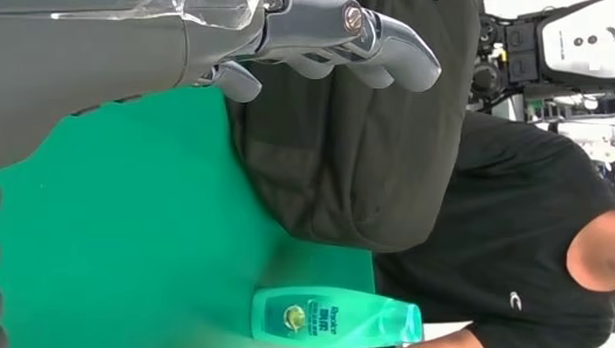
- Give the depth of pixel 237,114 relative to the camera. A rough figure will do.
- That's 46 cm.
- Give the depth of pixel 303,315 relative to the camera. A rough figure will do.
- That's 48 cm.
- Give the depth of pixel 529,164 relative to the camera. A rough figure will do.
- That's 89 cm.
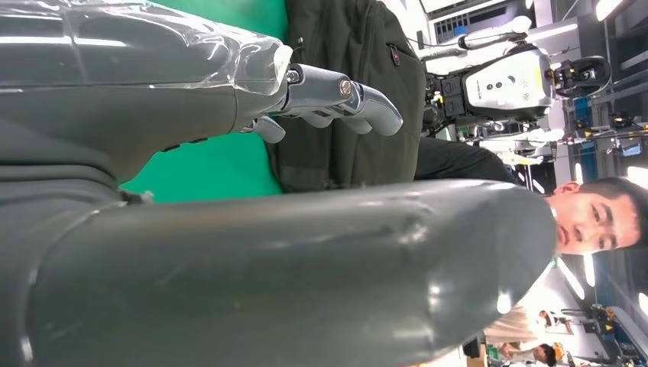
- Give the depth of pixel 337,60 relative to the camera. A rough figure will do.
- That's 46 cm.
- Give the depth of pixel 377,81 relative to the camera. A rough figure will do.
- That's 46 cm.
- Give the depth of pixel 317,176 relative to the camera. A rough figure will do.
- That's 45 cm.
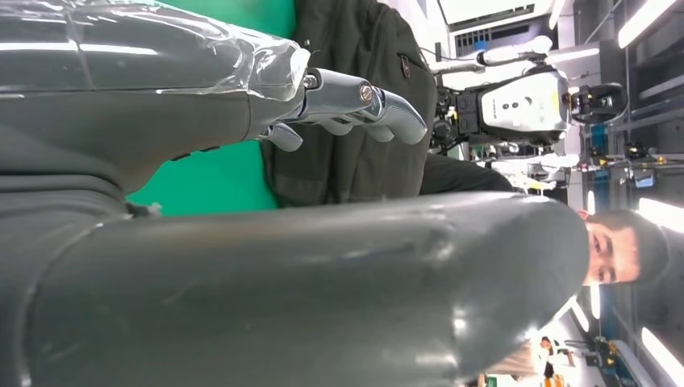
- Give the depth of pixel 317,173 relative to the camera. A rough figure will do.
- That's 44 cm.
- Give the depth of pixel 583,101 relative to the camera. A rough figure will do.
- That's 155 cm.
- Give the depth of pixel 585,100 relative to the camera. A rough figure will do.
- That's 154 cm.
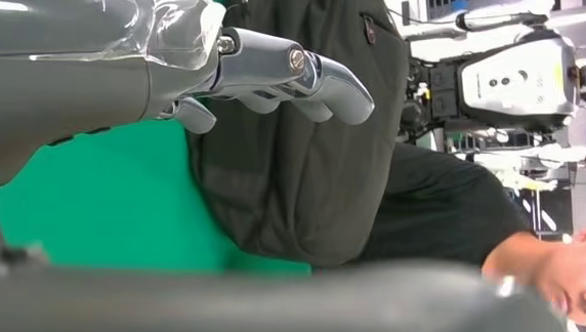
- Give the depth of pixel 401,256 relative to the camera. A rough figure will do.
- That's 92 cm.
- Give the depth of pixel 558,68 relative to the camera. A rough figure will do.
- That's 155 cm.
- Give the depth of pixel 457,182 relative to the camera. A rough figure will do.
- That's 92 cm.
